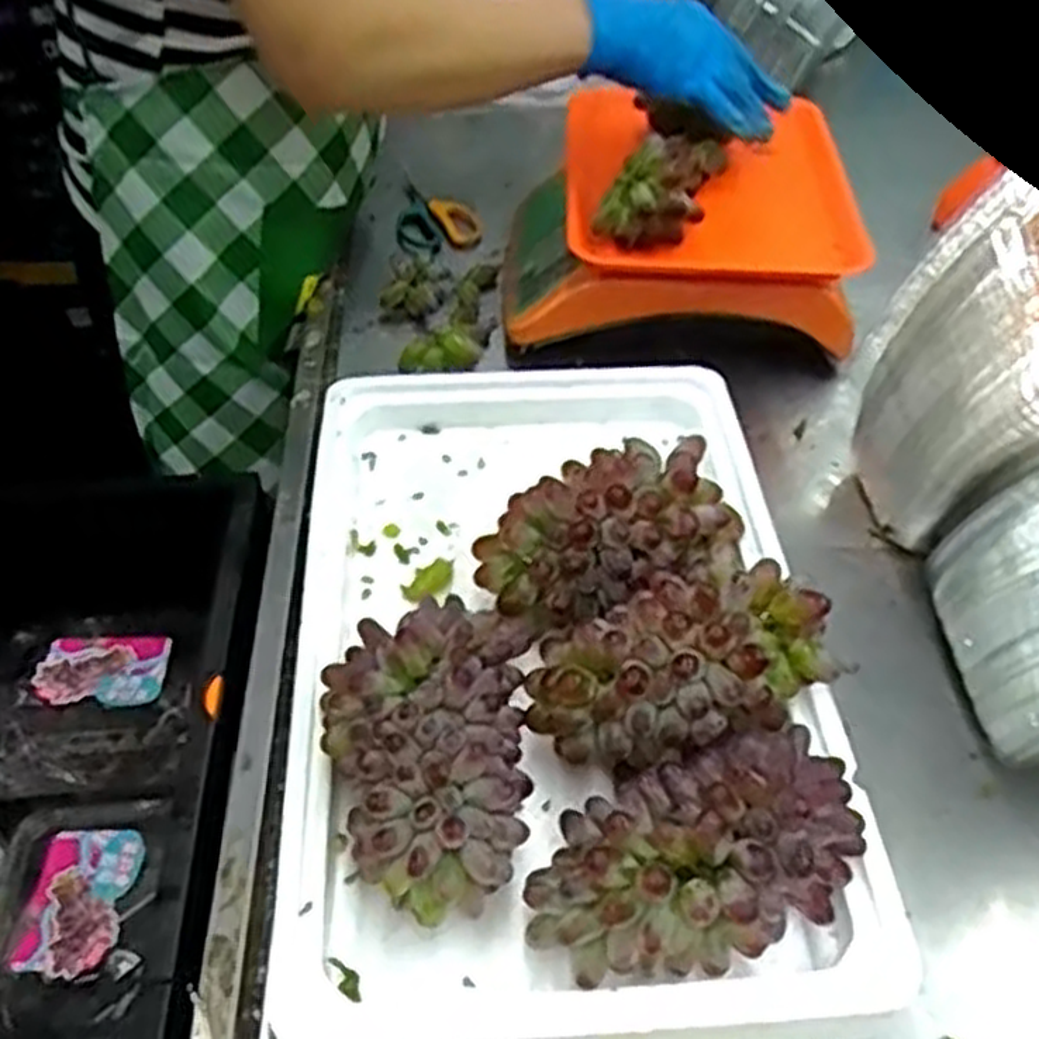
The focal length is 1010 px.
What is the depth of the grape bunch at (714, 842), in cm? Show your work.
Edges: (528, 944), (860, 815)
True size ~ 17.2 cm
Size in the image = sqrt((860 - 528)**2 + (944 - 815)**2) = 356 px
Depth = focal length * true size / size in the image = 1010 * 17.2 / 356 = 48.8 cm
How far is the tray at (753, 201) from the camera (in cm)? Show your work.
Edges: (565, 183), (854, 192)
True size ~ 24.3 cm
Size in the image = sqrt((854 - 565)**2 + (192 - 183)**2) = 289 px
Depth = focal length * true size / size in the image = 1010 * 24.3 / 289 = 84.9 cm
